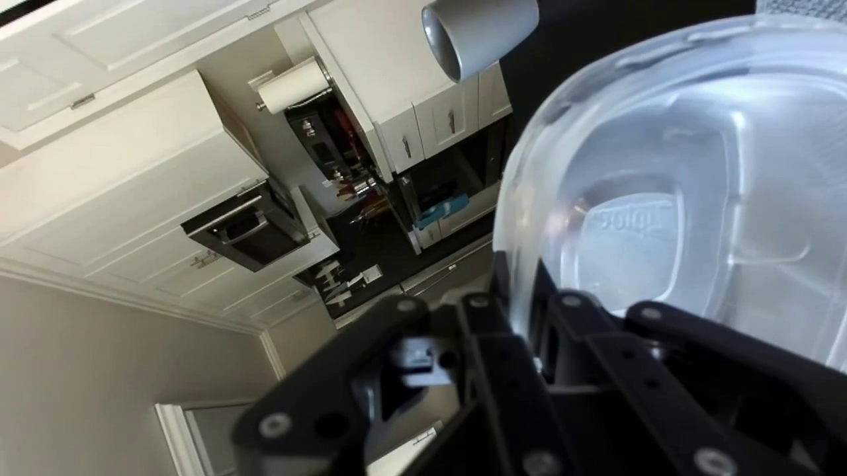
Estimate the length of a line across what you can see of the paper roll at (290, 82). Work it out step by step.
True size ≈ 12.0 cm
Endpoints: (285, 72), (300, 100)
Apparent size = sqrt((300 - 285)^2 + (100 - 72)^2) = 32 px
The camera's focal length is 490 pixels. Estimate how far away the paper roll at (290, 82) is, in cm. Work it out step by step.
Depth = focal length * true size / apparent size = 490 * 12.0 / 32 = 183.8 cm
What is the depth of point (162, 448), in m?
1.763
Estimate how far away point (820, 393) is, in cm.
9.3
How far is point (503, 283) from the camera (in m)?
0.141
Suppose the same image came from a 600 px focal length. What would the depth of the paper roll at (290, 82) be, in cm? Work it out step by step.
Depth = focal length * true size / apparent size = 600 * 12.0 / 32 = 225.0 cm
